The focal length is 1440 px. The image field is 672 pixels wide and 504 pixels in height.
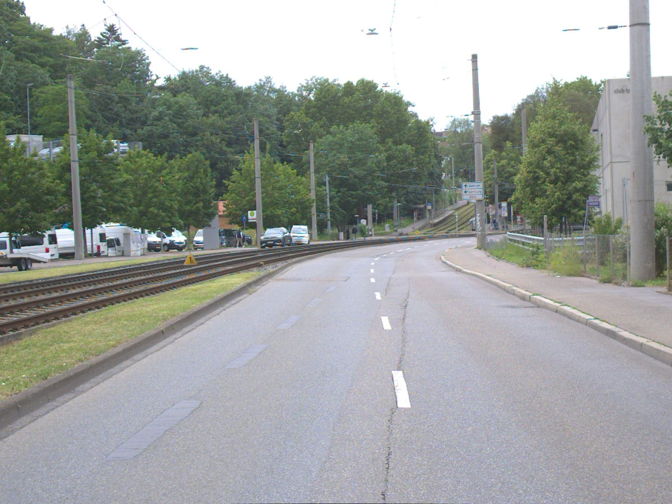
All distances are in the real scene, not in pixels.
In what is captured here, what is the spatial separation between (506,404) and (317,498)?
14.5ft

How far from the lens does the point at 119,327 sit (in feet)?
66.1

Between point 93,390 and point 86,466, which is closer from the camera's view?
point 86,466

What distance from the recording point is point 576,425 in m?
11.0

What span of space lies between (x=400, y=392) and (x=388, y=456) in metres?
3.50

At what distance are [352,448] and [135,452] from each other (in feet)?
4.77

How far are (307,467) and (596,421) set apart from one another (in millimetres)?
3094

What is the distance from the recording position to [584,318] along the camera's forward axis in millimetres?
23006

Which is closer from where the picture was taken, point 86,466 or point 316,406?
point 86,466

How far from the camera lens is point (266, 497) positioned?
820 cm

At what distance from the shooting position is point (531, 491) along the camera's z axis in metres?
8.39

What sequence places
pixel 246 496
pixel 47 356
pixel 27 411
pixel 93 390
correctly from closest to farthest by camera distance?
pixel 246 496
pixel 27 411
pixel 93 390
pixel 47 356

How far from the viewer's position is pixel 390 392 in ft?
42.8

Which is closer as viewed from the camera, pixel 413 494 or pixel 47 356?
pixel 413 494

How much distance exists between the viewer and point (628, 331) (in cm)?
1928

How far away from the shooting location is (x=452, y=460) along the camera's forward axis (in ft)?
31.3

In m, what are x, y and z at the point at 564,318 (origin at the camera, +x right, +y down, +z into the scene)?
(3.68, 1.06, 23.13)

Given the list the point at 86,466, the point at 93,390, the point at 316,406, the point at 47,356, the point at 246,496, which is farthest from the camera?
the point at 47,356

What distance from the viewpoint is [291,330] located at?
20567 millimetres

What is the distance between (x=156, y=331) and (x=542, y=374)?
20.7ft

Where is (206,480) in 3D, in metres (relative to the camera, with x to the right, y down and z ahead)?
(-0.78, 1.37, 8.71)

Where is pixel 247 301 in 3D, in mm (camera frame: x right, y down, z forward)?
(-1770, 977, 28779)

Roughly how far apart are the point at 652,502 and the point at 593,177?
167 ft
